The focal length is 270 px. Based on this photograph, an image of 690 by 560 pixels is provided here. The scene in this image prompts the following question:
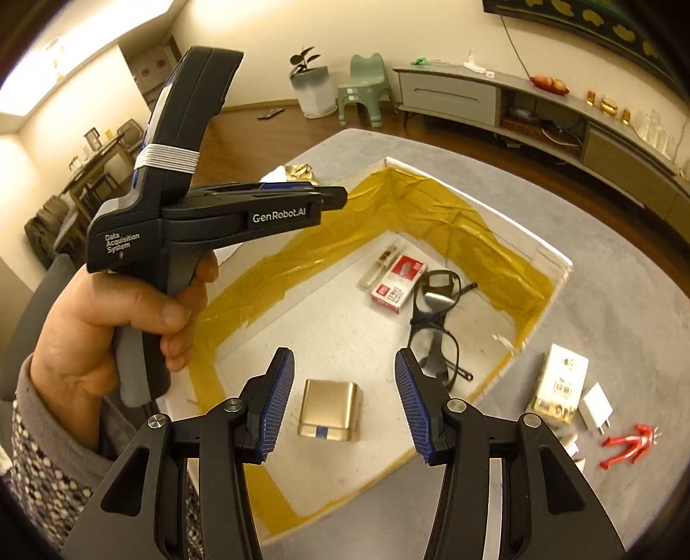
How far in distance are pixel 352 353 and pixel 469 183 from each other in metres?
0.350

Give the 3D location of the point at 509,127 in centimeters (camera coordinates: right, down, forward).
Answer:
(89.0, -83.6, 101.9)

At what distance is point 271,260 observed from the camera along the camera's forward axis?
27.3cm

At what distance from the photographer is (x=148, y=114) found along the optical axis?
8.581ft

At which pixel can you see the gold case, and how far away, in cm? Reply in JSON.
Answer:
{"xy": [329, 412], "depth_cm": 20.4}

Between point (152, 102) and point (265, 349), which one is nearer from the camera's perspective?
point (265, 349)

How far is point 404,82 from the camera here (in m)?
1.216

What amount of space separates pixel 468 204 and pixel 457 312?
119mm

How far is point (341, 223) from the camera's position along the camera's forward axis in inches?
11.76

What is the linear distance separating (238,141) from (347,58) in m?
1.306

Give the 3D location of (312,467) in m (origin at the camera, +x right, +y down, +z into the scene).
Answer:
(-0.028, 0.179, 0.216)

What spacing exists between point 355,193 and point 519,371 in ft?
0.862

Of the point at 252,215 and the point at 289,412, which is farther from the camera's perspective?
the point at 289,412

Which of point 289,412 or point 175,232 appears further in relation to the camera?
point 289,412

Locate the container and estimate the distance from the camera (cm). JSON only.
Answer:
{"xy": [556, 254], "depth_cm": 15.5}

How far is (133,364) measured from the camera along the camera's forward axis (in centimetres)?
12.1

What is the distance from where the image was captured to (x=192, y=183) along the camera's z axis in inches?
74.96

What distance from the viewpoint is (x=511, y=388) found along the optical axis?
21.5 centimetres

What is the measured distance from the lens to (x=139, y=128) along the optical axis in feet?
8.446
